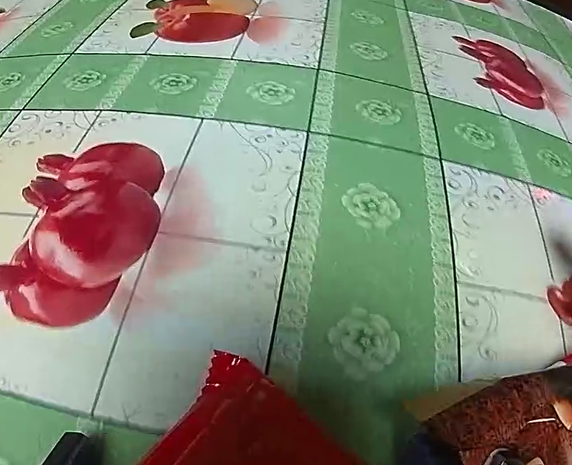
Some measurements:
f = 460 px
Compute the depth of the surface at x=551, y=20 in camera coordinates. 0.408 meters
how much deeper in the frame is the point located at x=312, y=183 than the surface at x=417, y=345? 0.042 meters
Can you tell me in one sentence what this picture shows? A close view of a tablecloth with a check pattern and printed fruit, with parts of a shiny packet and a brown printed packet showing along the bottom edge.
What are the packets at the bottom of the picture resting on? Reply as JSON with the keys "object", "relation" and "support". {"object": "packets", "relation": "on", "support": "patterned tablecloth"}
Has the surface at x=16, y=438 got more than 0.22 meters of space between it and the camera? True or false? false
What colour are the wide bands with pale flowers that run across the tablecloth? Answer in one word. Green
